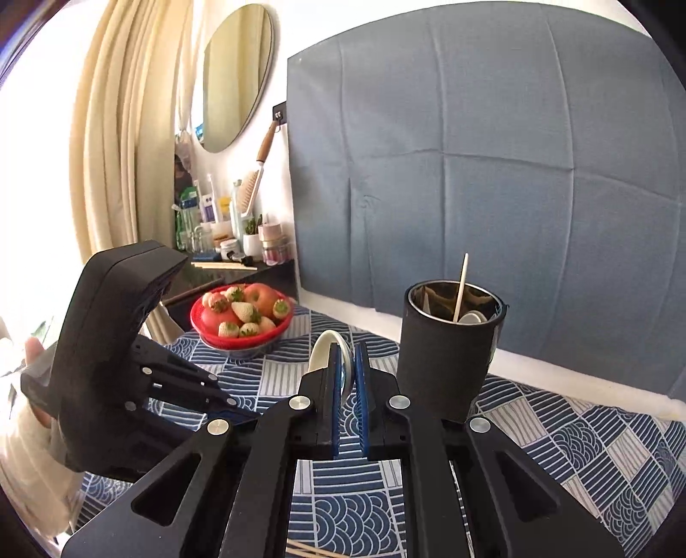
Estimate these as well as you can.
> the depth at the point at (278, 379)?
The point at (278, 379) sits about 14.6 inches away.
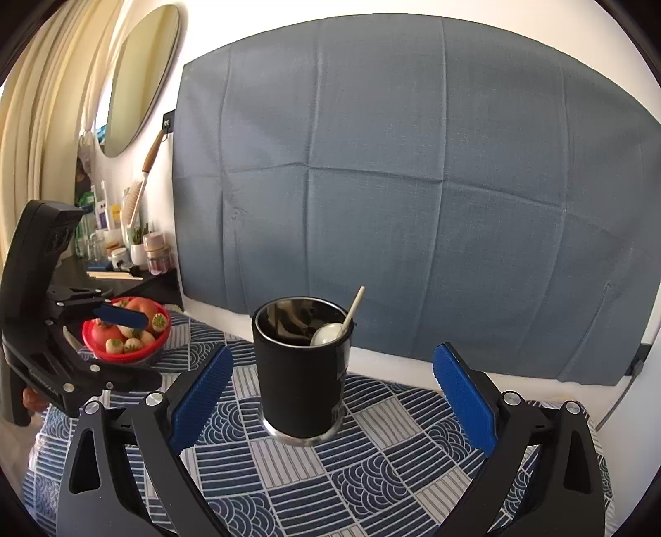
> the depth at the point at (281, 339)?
The point at (281, 339) sits about 11.9 inches away.
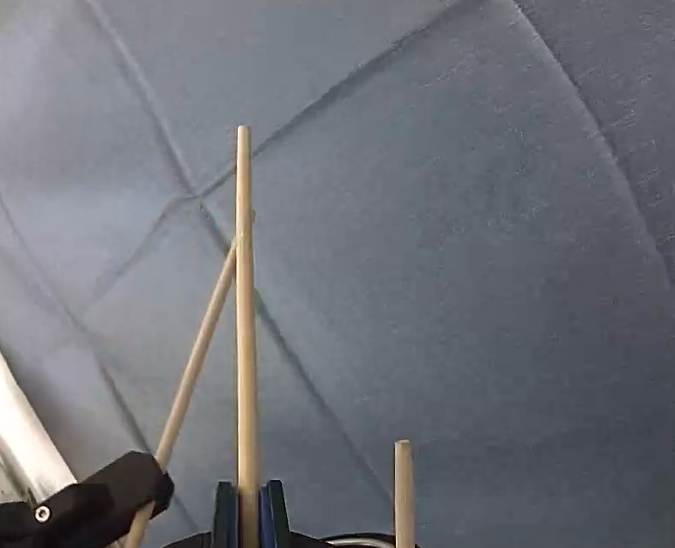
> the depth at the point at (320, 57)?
The point at (320, 57) sits about 9.8 inches away.
